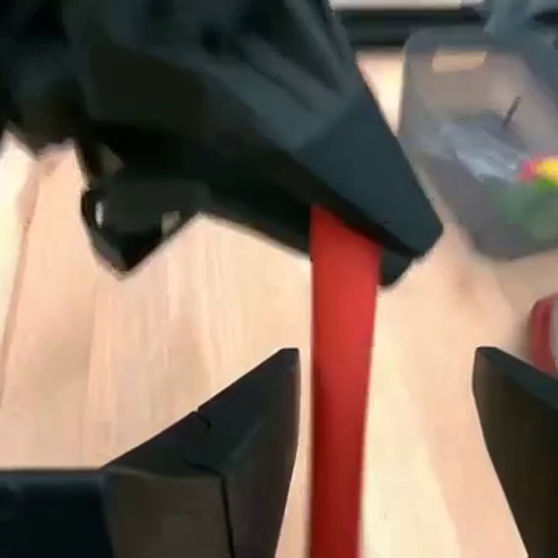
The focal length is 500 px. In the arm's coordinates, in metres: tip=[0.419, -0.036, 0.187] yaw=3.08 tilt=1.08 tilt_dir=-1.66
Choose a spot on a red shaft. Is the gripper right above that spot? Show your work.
Red shaft: at (343, 310)
Going straight down, the gripper lands: below the picture
Gap right in the picture ≈ -0.011 m
Gap up in the picture ≈ 0.008 m
Picture right, in the arm's axes = (cos(yaw), sin(yaw)) = (cos(3.08), sin(3.08)) = (-0.998, 0.062)
Picture up, in the arm's axes = (-sin(yaw), cos(yaw)) = (-0.062, -0.998)
Move = gap right · picture right + gap up · picture up = -0.011 · (-0.998, 0.062) + 0.008 · (-0.062, -0.998) = (0.010, -0.009) m
New position = tip + move = (0.419, -0.036) + (0.010, -0.009) = (0.429, -0.045) m
Length of the move = √(0.010² + (-0.009)²) = 0.013 m
Lined up (within 0.02 m)? 0.013 < 0.02, so yes
